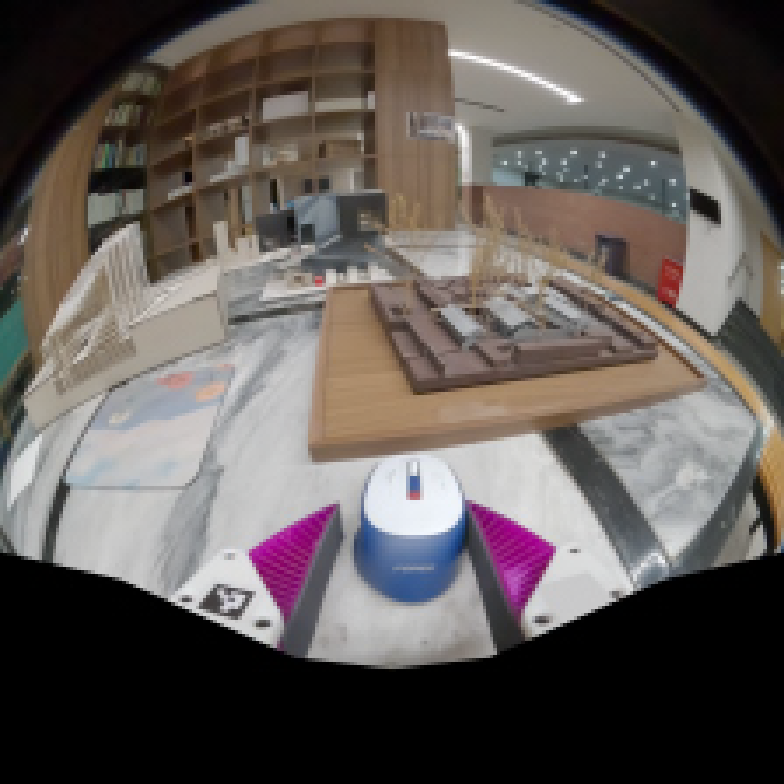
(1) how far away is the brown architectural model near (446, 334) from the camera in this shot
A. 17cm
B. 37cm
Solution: B. 37cm
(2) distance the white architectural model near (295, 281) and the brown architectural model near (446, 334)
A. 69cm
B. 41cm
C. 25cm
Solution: B. 41cm
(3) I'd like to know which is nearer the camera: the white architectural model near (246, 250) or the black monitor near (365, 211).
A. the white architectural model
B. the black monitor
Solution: B. the black monitor
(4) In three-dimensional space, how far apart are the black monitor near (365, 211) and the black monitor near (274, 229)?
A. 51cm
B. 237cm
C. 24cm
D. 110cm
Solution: C. 24cm
